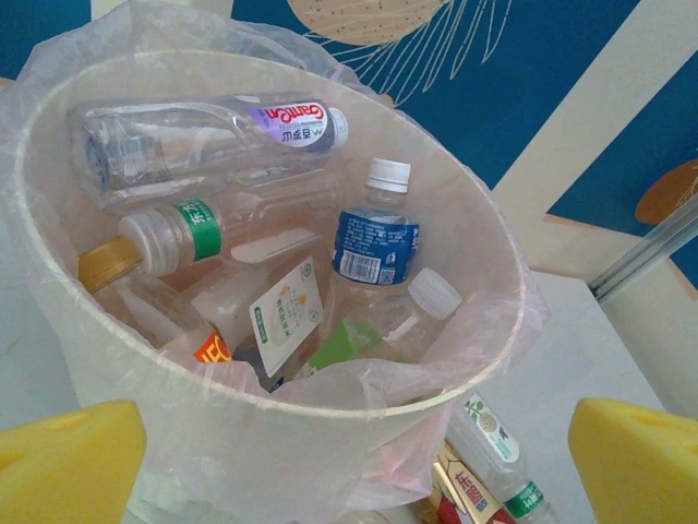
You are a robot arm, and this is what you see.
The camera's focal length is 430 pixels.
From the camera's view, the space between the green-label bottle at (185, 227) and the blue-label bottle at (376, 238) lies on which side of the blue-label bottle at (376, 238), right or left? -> left
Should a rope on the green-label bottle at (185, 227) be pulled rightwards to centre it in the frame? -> yes
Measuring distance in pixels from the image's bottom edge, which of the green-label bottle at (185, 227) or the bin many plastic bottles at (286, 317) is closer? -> the bin many plastic bottles
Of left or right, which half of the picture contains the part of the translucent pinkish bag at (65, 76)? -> left
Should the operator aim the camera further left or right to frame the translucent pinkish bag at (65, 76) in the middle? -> left
